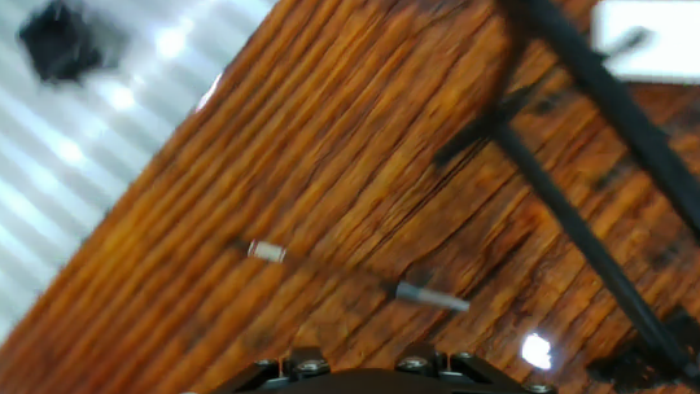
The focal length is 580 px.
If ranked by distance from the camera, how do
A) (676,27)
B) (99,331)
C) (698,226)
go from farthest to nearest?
(99,331), (676,27), (698,226)

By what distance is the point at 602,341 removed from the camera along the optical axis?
1.795 ft

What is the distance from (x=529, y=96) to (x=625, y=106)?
14.10 inches

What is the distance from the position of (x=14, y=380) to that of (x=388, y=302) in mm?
405

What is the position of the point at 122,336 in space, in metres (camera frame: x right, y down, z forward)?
(-0.235, 0.144, 0.612)

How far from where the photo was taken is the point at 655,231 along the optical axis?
0.542 meters

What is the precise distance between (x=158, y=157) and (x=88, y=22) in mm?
161

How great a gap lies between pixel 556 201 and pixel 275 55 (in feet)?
1.045

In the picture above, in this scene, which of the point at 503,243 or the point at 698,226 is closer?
the point at 698,226

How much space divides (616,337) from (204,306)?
40.4 cm

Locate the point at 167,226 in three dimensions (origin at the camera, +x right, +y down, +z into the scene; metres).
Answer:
(-0.187, 0.030, 0.607)

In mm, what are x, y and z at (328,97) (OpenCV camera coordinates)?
(-21, -99, 589)

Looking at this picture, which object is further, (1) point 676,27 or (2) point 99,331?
(2) point 99,331

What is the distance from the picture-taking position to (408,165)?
0.576 metres

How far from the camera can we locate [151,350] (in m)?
0.608

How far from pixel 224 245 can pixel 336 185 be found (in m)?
0.129

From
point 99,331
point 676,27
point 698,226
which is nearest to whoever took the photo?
point 698,226

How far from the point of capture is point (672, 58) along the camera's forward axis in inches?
20.45

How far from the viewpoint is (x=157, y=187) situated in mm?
609

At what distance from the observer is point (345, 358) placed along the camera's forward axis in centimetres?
58.1

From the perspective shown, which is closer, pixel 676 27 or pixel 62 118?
pixel 676 27

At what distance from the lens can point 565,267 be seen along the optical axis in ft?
1.814

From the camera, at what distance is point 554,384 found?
1.814 ft
